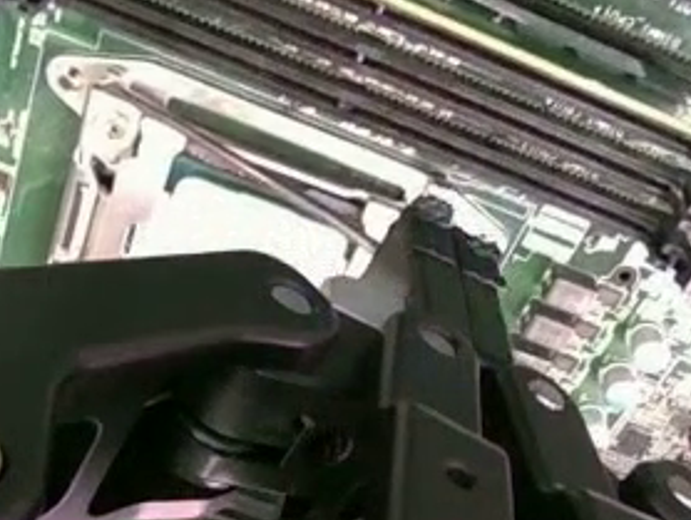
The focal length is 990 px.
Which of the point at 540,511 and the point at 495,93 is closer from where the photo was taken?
the point at 540,511

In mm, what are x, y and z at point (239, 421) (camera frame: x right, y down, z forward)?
(-11, 17, 105)

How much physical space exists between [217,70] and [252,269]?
9.8 centimetres

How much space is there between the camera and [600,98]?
186mm

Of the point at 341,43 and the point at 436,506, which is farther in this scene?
the point at 341,43

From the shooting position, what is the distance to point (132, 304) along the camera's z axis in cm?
9.7

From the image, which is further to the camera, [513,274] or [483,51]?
[513,274]

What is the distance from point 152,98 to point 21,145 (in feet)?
0.11

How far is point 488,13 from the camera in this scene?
17.6 cm

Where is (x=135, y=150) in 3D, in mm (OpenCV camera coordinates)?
(-44, -23, 209)

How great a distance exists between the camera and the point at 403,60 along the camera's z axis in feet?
0.64

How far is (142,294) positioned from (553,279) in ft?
0.44

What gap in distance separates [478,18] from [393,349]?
85mm

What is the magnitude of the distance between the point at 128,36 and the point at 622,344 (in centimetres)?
12.8

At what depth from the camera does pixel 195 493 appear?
4.13 inches

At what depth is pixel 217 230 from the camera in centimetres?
21.4

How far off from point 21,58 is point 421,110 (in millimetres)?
83

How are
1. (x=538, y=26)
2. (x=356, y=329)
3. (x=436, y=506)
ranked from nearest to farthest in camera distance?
(x=436, y=506) < (x=356, y=329) < (x=538, y=26)

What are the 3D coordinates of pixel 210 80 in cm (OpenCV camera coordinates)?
(-2.8, -3.6, 20.5)

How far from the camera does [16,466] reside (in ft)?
0.24

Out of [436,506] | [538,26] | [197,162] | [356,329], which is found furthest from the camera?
[197,162]

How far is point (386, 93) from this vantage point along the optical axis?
0.662 feet

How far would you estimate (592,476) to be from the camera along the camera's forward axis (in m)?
0.11
